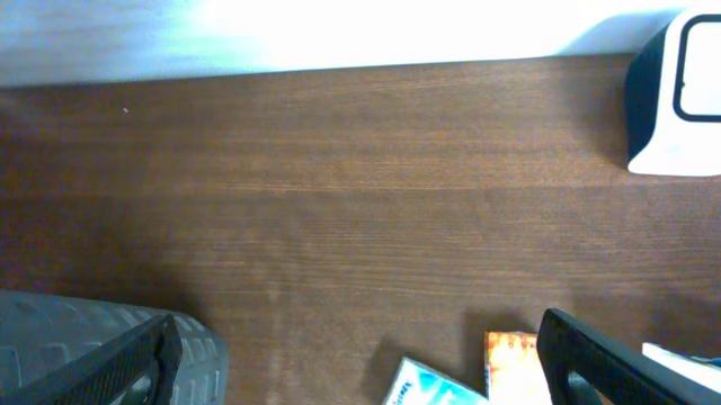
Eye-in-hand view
1. Depth to the spot at pixel [527, 365], please. Report lengths in inches. Digits only.
11.6
2. Quick one: the spot at pixel [144, 108] or the spot at pixel [551, 325], which is farther out from the camera?
spot at pixel [144, 108]
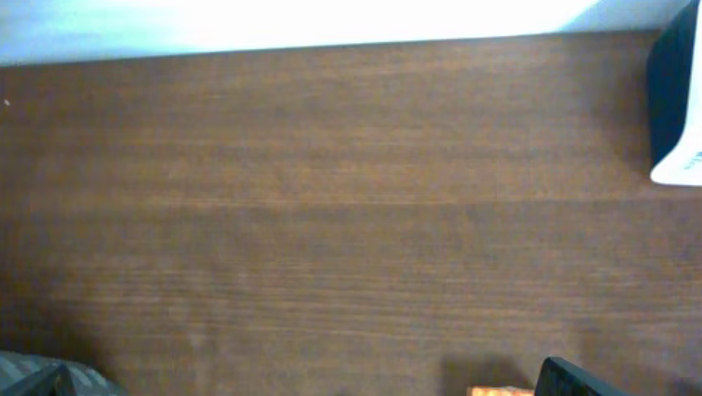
3. Depth to the spot at pixel [675, 126], please. Report lengths in inches. Digits only.
13.5
4. Quick one: the spot at pixel [341, 299] or the spot at pixel [542, 39], which is farther out from the camera?
spot at pixel [542, 39]
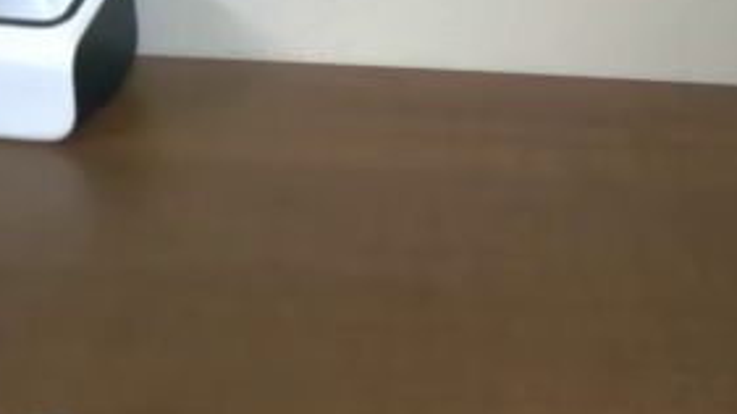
5. Depth to the spot at pixel [24, 35], please. Report lengths in inches. Digits only.
20.1
6. Quick one: the spot at pixel [281, 90] or the spot at pixel [135, 386], which is farther out from the camera?
spot at pixel [281, 90]
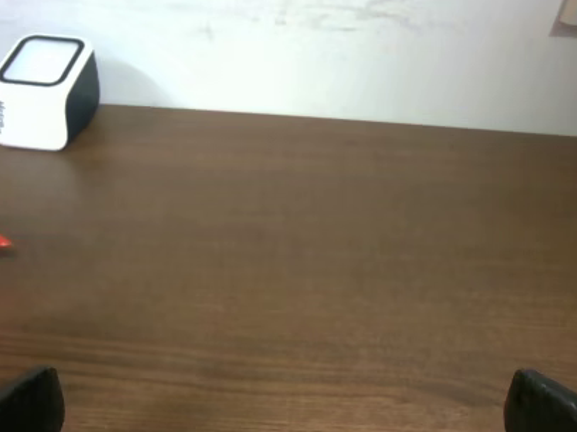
7. Depth to the spot at pixel [454, 261], please. Report lengths in inches. Digits only.
15.5
8. Quick one: the spot at pixel [365, 381] or the spot at pixel [84, 291], which is farther out from the camera?
spot at pixel [84, 291]
